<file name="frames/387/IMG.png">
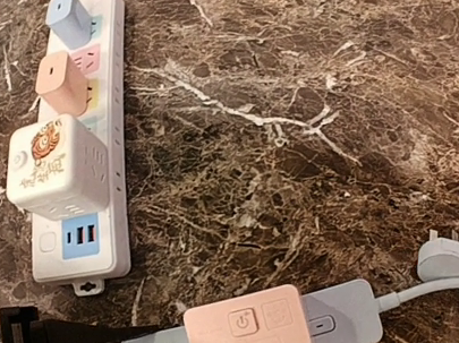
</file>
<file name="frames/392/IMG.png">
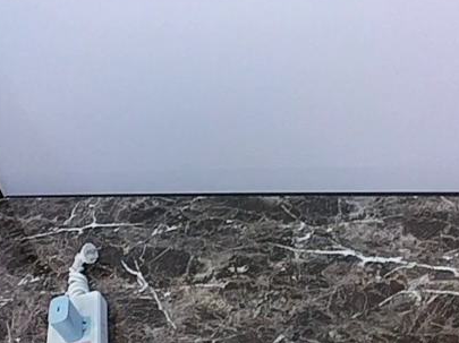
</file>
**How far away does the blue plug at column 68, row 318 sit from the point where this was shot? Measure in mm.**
about 409 millimeters

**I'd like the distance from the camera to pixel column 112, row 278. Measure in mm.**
about 553 millimeters

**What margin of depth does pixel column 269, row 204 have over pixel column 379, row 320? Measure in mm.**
about 228 millimeters

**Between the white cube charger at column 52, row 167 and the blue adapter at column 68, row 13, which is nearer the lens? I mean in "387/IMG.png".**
the white cube charger

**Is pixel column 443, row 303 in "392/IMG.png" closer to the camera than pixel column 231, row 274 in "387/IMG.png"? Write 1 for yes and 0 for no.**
0

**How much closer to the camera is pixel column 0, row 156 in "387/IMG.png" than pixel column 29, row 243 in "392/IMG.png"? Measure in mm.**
304 millimeters

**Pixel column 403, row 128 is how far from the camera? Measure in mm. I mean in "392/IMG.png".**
about 573 millimeters

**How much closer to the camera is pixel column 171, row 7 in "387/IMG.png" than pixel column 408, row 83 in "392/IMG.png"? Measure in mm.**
146 millimeters

